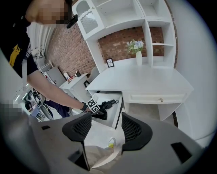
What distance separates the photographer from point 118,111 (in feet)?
1.212

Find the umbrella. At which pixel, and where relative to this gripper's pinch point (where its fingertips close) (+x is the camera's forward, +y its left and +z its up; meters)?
[108,104], offset (0.379, -0.010, -0.119)

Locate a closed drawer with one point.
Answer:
(159,99)

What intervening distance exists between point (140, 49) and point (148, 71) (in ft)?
0.806

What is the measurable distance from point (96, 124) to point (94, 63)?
3.490 feet

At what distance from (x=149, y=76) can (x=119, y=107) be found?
356 millimetres

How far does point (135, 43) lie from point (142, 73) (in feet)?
1.017

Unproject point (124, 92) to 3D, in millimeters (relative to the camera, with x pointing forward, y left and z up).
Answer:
(364, -122, -42)

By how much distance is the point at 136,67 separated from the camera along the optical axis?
559 mm

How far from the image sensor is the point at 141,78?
374 mm

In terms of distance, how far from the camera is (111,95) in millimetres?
520

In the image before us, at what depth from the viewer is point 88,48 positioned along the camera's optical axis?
82.3 centimetres

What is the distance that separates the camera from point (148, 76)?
1.180 ft

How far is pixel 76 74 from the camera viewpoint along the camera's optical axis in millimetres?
1152

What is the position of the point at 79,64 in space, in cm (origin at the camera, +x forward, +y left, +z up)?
(115.2, 70.4, 55.1)

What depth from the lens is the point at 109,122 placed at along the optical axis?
1.256ft

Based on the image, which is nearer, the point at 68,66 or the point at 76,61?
the point at 76,61

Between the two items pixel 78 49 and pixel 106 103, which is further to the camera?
pixel 78 49

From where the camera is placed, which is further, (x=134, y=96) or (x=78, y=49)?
(x=78, y=49)
